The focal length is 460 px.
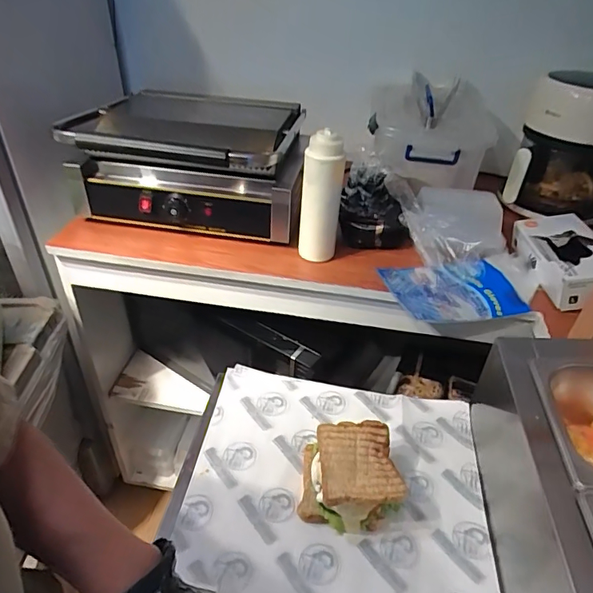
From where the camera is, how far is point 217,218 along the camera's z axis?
87.6cm

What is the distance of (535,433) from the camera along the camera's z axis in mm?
495

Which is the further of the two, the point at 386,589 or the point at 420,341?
the point at 420,341

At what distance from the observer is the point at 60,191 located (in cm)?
101.7

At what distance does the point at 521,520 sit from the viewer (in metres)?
0.538

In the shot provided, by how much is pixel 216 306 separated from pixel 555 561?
25.49 inches

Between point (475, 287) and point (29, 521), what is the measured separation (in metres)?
0.692

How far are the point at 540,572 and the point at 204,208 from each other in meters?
0.735

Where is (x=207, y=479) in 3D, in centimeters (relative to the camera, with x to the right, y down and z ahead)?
(-11.0, 22.5, 57.0)

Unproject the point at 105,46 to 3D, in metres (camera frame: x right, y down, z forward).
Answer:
(-0.464, -0.605, 1.120)

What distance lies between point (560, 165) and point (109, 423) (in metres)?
1.243

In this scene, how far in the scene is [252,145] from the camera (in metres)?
0.843

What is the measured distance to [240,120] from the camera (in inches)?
36.86

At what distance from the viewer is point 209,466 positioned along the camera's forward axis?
0.582 meters

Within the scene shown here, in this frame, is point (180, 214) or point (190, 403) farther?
point (190, 403)

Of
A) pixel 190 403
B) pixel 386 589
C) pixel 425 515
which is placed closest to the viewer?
pixel 386 589

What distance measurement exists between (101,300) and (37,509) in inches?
28.69

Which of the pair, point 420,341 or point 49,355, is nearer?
point 49,355

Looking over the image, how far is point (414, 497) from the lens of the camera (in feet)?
1.838

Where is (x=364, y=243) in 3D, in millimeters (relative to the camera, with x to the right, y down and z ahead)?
(134, -104, 904)

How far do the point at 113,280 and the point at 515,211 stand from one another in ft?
2.837

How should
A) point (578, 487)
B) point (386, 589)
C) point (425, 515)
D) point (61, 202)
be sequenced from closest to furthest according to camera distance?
point (578, 487)
point (386, 589)
point (425, 515)
point (61, 202)

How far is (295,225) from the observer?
89.2 cm
